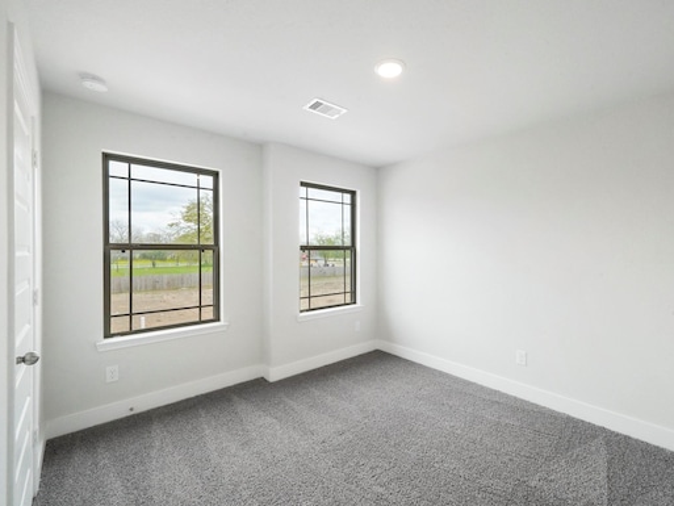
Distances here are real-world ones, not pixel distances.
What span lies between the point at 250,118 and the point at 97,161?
120cm

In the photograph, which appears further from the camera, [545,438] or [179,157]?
[179,157]

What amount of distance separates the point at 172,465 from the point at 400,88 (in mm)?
2886

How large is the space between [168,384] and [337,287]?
2.03 m

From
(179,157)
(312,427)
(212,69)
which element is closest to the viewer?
(212,69)

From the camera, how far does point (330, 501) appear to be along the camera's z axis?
1907 mm

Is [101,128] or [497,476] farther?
[101,128]

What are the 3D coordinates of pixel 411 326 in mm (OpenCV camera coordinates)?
(922, 885, 4062)

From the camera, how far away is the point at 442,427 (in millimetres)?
2590

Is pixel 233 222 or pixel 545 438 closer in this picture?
pixel 545 438

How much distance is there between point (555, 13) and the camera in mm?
1529

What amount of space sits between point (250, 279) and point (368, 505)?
232 cm

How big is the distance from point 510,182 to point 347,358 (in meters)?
2.69

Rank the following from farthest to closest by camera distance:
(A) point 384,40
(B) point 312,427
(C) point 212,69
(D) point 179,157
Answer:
(D) point 179,157 > (B) point 312,427 > (C) point 212,69 > (A) point 384,40

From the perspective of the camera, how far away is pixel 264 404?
3.04 m

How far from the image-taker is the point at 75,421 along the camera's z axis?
2.67 m

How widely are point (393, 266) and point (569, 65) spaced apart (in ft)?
9.13

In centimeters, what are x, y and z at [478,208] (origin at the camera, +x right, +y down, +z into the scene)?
(146, -46, 337)

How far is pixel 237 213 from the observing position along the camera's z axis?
11.5 feet

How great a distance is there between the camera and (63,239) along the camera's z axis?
2.63 metres

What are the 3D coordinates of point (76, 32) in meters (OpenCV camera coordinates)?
(-1.34, -1.15, 1.85)

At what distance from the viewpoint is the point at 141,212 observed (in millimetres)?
3041

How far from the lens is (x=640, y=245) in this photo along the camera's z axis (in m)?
2.36
